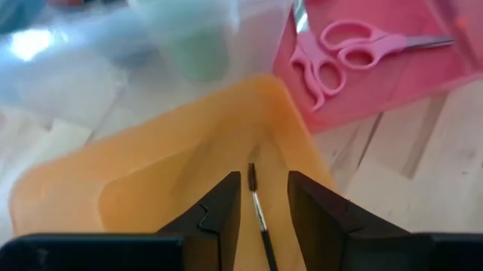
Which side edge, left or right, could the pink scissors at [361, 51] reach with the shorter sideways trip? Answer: right
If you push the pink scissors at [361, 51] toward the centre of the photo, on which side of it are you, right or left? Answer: right
